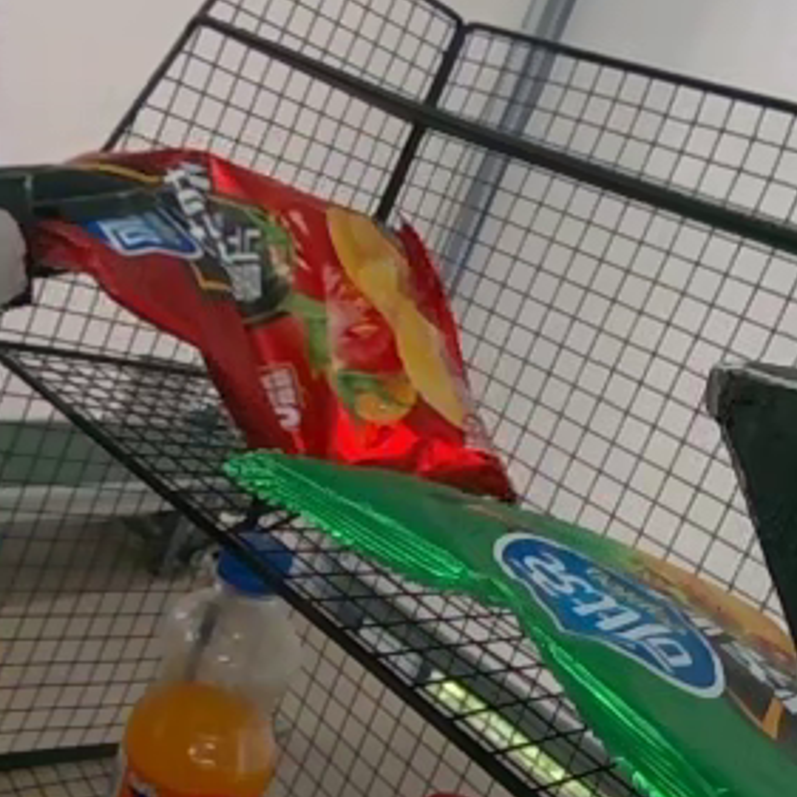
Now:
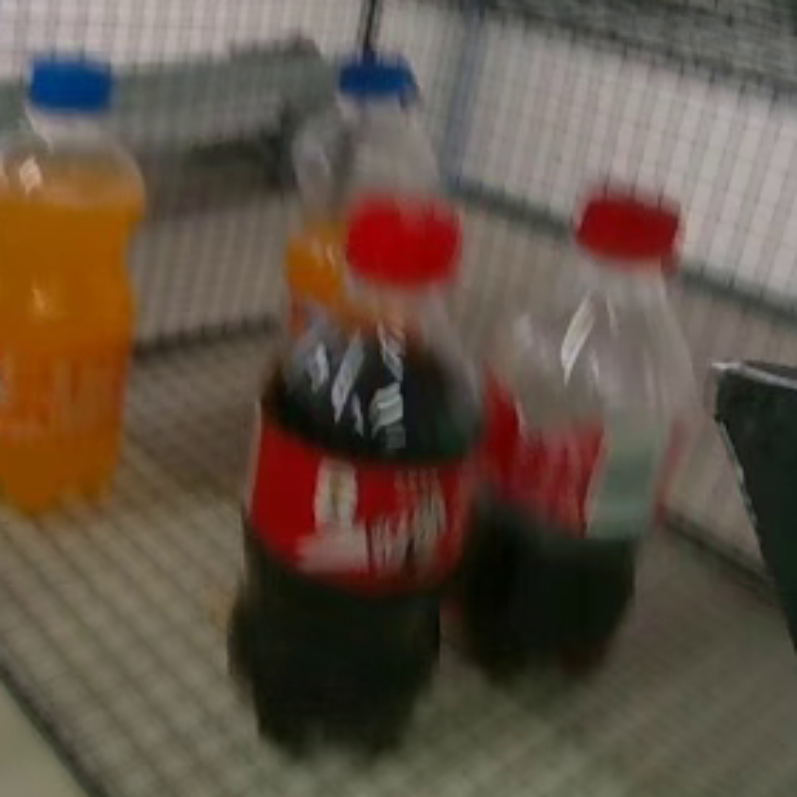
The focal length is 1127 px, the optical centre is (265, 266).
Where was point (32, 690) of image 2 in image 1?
out of view
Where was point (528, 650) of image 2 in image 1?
out of view
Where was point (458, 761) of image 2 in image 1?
out of view
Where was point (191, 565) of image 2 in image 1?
out of view
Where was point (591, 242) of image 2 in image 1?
out of view
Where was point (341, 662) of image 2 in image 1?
out of view
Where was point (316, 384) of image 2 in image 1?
out of view
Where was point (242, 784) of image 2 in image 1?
out of view
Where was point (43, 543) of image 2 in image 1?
out of view
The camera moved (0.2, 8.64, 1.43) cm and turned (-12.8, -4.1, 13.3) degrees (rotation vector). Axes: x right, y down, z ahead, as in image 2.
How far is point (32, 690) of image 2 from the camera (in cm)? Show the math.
Match in image 1: out of view, so can't triangulate
Depth by eye ≈ 32.0 cm
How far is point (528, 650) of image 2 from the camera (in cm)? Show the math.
Match in image 1: out of view, so can't triangulate
Depth by eye ≈ 35.3 cm
